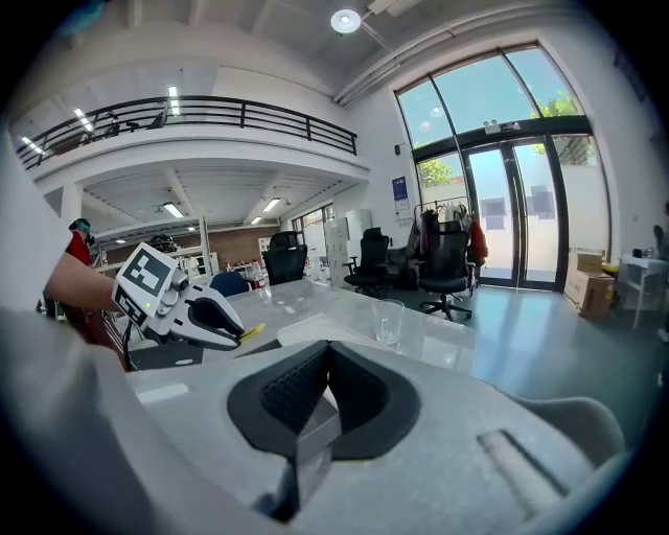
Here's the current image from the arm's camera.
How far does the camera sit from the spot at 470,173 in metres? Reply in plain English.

About 2.04 m from the camera.

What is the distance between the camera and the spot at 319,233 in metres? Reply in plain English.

Close to 5.01 m.

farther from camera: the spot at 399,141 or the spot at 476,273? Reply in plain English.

The spot at 399,141.

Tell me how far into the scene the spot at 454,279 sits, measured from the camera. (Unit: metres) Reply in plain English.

Around 1.51 m.

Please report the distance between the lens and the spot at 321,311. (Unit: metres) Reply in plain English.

Around 0.63 m.

